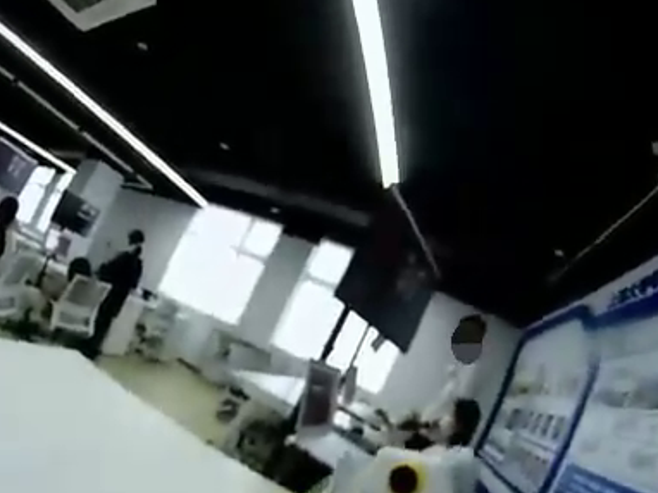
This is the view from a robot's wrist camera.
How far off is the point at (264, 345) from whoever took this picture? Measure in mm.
4656 millimeters.
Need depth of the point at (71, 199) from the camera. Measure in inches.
115.2 inches.
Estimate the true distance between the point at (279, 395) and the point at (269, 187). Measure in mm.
2991 millimeters.
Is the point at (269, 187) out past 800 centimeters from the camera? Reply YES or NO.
NO.
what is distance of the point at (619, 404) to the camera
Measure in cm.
140.2 centimeters.
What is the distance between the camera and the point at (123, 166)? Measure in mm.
5394 millimeters.
